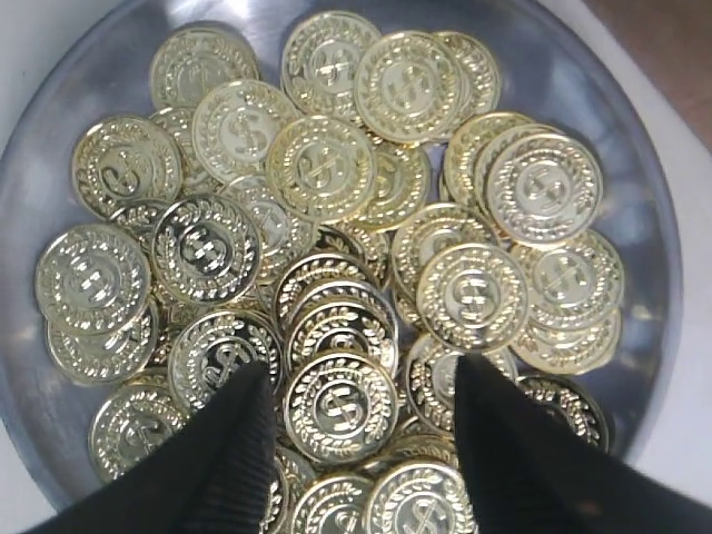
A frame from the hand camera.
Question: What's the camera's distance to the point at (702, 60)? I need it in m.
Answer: 0.149 meters

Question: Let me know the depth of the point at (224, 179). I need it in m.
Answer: 0.168 meters

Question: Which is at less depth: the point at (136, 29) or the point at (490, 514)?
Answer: the point at (490, 514)

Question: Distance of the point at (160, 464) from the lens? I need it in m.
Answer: 0.075 meters

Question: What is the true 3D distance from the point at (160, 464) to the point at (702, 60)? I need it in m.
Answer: 0.162 meters

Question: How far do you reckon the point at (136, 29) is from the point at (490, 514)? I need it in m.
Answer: 0.162 meters

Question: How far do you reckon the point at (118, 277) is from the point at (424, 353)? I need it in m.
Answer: 0.094 meters

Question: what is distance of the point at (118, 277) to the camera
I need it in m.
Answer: 0.165 meters

